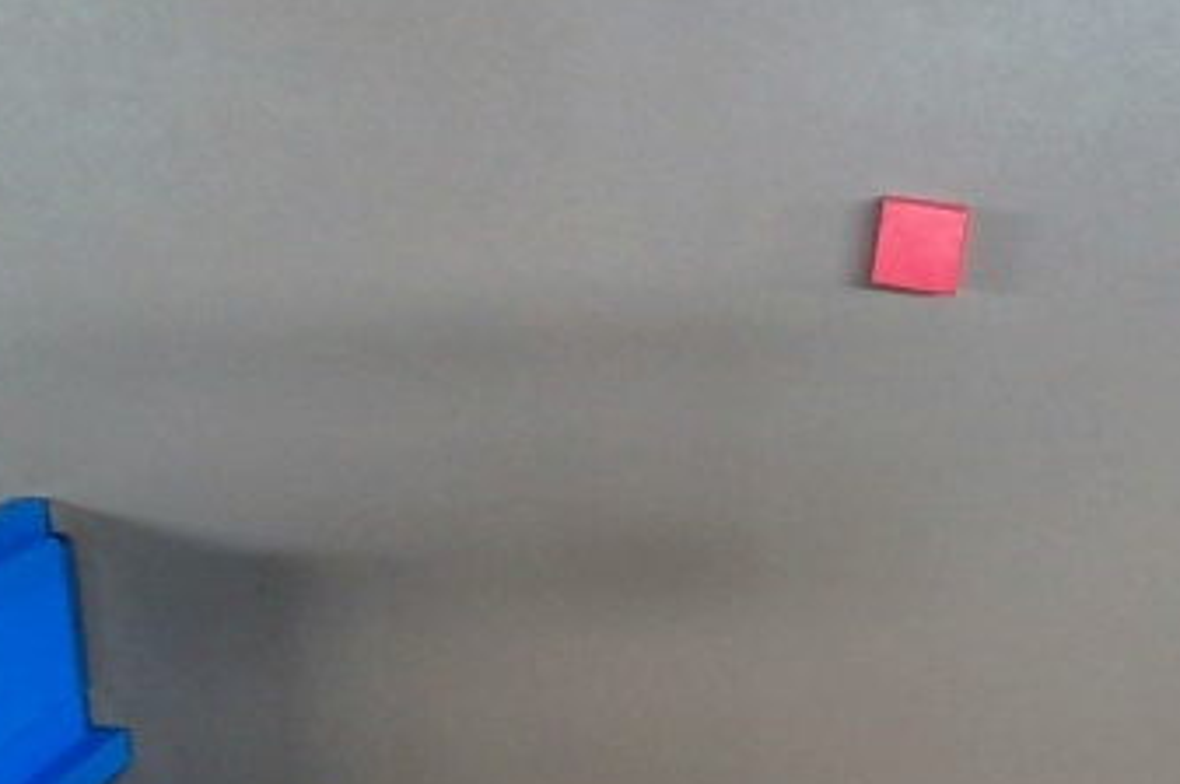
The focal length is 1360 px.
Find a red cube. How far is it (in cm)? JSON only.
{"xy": [919, 246], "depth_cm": 55.2}
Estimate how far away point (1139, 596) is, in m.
0.611
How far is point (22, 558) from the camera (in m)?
0.602
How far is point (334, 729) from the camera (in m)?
0.656
